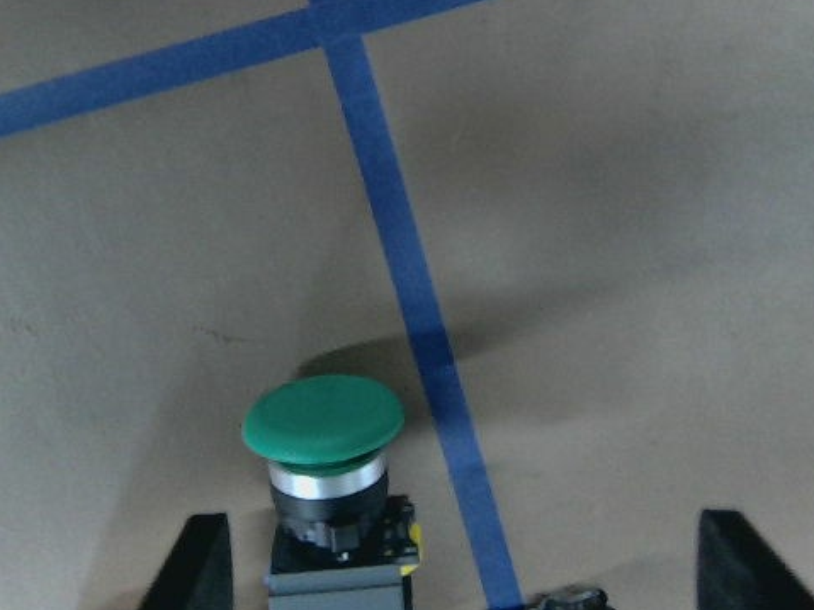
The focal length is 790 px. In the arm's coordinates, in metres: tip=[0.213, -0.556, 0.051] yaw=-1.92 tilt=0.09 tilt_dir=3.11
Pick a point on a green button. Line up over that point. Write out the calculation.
Green button: pixel (320, 425)
Spot straight below the gripper: (449, 417)
Error right in the image ≈ -0.032 m
Error up in the image ≈ 0.010 m
Image right, in the arm's axes = (cos(yaw), sin(yaw)) = (cos(-1.92), sin(-1.92)) = (-0.342, -0.940)
Image up, in the arm's axes = (-sin(yaw), cos(yaw)) = (0.940, -0.342)
Move = error right × image right + error up × image up = -0.032 × (-0.342, -0.940) + 0.010 × (0.940, -0.342) = (0.020, 0.027) m
Target = tip + move = (0.213, -0.556) + (0.020, 0.027) = (0.233, -0.529) m
Length of the move = √(0.020² + 0.027²) = 0.034 m
Lined up already (within 0.02 m)? 0.034 ≥ 0.02, so no
